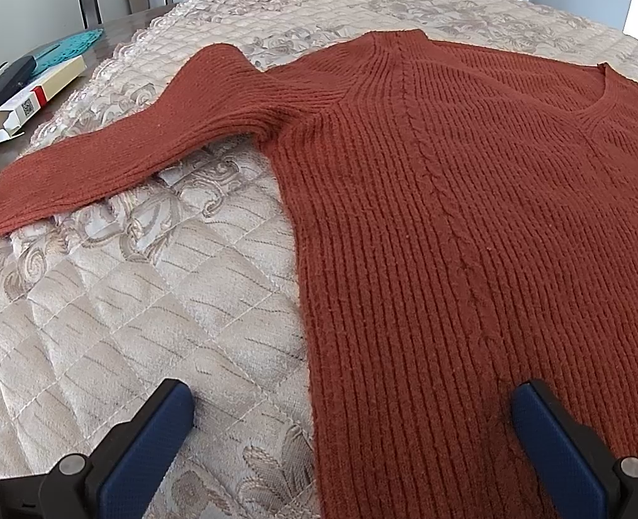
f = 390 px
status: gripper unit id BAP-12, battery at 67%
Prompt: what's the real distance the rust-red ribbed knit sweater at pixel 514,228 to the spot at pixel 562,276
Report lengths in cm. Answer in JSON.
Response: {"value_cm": 2.8}

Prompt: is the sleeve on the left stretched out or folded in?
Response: stretched out to the side

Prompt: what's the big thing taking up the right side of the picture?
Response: it's a rust-red knit sweater.

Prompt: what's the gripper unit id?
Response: BAP-12

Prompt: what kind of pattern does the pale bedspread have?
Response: it's quilted with swirly, leafy designs in grey-brown tones.

